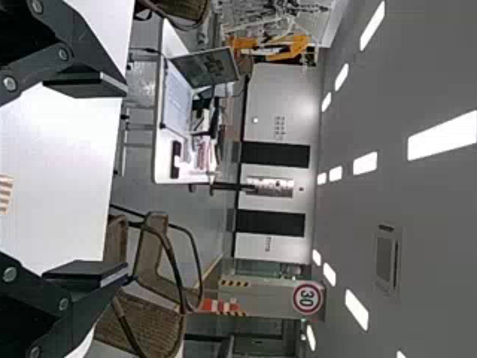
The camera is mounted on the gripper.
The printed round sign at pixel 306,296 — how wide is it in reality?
~41.9 cm
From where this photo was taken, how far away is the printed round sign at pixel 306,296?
~472.2 cm
